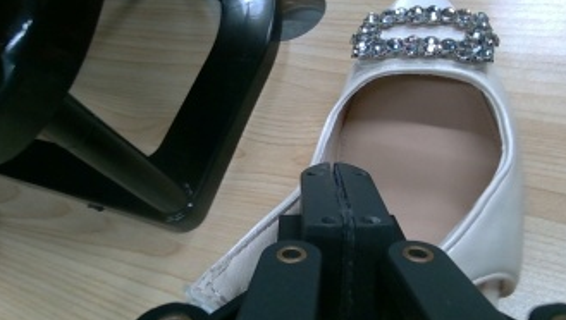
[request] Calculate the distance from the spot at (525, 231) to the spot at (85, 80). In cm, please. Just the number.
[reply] 29.4
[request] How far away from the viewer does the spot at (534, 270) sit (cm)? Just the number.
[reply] 13.5
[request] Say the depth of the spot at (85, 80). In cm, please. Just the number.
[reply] 28.5
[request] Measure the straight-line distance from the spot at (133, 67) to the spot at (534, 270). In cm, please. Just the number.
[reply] 26.7
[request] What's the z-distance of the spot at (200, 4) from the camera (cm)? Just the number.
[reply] 28.5
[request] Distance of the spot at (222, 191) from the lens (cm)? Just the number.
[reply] 19.8
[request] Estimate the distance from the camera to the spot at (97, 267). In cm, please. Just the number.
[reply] 20.0
